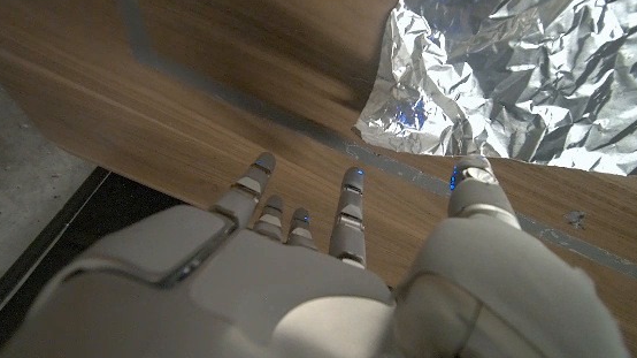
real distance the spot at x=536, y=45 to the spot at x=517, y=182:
113 mm
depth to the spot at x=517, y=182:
216 mm
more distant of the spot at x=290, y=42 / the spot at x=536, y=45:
the spot at x=290, y=42
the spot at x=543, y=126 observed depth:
175 mm
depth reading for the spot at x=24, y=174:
412 mm
